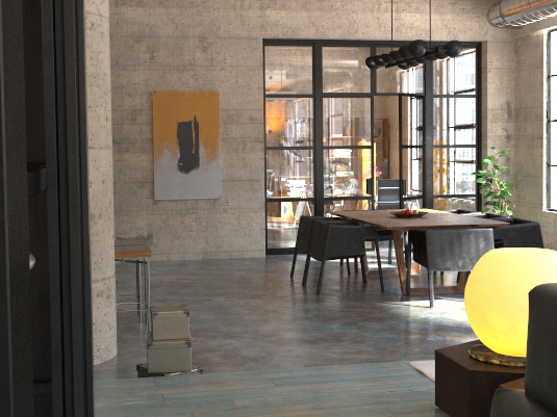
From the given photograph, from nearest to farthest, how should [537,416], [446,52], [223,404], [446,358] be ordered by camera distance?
[537,416] → [446,358] → [223,404] → [446,52]

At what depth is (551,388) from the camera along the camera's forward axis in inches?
93.2

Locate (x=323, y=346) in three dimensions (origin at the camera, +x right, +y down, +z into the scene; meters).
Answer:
(0.35, 1.07, 7.13)

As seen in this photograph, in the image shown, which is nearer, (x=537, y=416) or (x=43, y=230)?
(x=43, y=230)

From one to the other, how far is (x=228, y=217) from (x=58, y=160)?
11.8 m

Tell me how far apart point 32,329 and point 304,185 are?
11.4 metres

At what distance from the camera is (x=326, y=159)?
13.5 meters

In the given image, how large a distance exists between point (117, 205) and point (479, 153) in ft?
17.9

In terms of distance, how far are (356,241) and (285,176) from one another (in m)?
3.86

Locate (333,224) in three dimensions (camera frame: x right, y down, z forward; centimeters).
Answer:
(62, 18, 1035)

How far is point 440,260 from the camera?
8.84 metres

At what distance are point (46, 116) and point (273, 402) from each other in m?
2.89

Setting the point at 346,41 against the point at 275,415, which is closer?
the point at 275,415

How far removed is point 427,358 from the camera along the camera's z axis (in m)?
6.68

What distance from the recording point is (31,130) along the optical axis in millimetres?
2154

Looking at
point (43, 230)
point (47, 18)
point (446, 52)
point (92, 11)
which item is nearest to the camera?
point (47, 18)

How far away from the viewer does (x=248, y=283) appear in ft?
34.8

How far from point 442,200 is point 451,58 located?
2.13 m

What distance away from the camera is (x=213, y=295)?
972 cm

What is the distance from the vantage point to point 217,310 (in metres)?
8.83

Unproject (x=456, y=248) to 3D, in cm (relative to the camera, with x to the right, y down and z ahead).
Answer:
(172, 38, 889)

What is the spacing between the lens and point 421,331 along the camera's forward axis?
25.2ft

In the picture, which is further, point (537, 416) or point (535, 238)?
point (535, 238)
